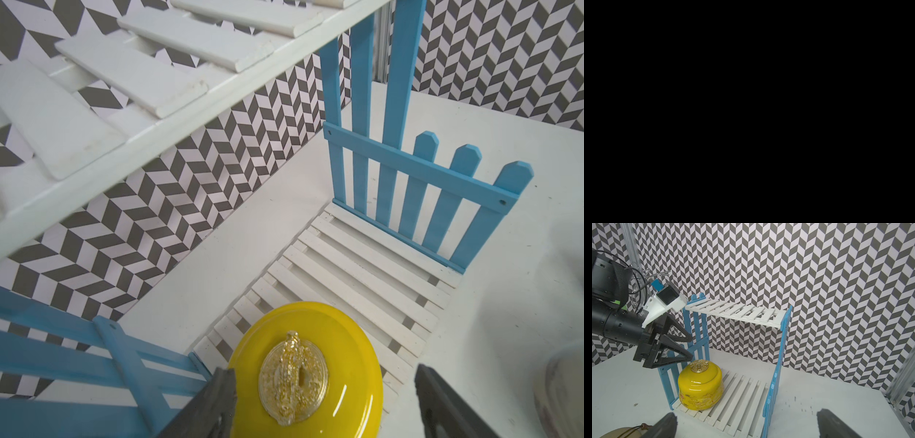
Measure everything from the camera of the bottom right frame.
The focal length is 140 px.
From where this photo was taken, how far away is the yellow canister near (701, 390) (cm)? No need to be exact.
Looking through the camera, the yellow canister near (701, 390) is about 38 cm away.
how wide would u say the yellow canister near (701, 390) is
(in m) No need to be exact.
The real width of the yellow canister near (701, 390) is roughly 0.13 m.
